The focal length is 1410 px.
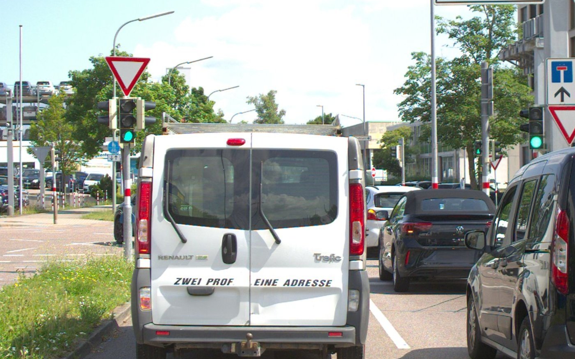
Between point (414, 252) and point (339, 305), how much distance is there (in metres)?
9.44

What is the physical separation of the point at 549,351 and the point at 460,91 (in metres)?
60.0

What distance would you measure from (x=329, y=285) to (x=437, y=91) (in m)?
60.0

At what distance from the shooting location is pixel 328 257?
34.6 ft

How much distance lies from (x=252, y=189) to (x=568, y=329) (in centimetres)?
261

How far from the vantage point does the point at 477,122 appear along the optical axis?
222 feet

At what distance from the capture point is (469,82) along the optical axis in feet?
229

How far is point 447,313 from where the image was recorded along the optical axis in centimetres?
1733

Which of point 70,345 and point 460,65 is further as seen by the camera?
point 460,65

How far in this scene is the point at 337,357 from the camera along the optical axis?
1100 centimetres

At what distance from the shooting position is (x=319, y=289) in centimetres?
1049

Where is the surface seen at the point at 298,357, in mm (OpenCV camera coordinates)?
(91, 1431, 11333)

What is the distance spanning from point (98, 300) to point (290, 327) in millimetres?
5930

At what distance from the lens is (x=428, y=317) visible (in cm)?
1694

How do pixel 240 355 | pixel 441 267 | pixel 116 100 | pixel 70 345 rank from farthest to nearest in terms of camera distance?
pixel 116 100 → pixel 441 267 → pixel 70 345 → pixel 240 355

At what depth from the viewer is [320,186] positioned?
12784 millimetres

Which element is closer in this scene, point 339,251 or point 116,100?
point 339,251

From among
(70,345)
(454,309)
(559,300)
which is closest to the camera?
(559,300)

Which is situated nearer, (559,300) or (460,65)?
(559,300)

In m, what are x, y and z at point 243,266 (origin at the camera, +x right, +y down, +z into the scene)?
(-0.33, 0.64, 10.43)

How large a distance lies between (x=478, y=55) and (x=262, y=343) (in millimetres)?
60604

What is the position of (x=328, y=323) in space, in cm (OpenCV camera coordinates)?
(31, 107, 1052)

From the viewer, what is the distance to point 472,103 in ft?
222
